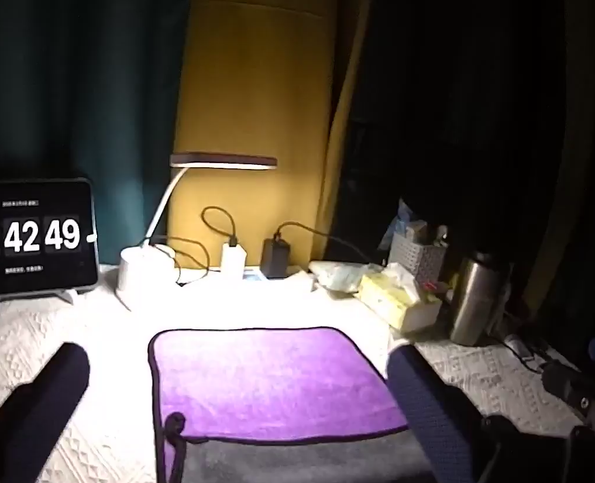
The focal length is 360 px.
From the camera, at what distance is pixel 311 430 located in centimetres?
35.7

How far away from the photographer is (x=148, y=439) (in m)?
0.293

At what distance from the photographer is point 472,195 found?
0.819m

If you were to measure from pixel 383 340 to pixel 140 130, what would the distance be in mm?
535

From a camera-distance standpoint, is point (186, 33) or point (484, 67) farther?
point (484, 67)

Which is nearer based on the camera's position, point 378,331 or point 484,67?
point 378,331

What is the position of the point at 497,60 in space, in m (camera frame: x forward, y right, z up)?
(0.760, 0.555, 0.470)

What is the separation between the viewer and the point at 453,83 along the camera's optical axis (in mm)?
774

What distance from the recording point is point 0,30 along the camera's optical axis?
0.346 metres

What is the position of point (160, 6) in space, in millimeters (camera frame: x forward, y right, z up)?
(467, -208, 392)

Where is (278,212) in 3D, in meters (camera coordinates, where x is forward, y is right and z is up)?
(0.662, -0.035, 0.054)

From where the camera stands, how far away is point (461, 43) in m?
0.740

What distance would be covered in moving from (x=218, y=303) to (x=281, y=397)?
233 mm

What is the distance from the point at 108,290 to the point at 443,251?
0.675m

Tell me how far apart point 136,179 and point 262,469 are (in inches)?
19.22

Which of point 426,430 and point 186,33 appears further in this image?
point 186,33

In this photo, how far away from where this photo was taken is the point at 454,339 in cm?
59.4

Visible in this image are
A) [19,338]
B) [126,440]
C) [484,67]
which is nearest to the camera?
[126,440]

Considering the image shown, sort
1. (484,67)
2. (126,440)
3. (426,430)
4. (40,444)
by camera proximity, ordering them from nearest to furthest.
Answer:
1. (40,444)
2. (426,430)
3. (126,440)
4. (484,67)

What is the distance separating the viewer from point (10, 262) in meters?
0.412

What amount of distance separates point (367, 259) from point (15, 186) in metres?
0.734

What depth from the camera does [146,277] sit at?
1.731ft

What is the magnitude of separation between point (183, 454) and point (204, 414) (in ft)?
0.228
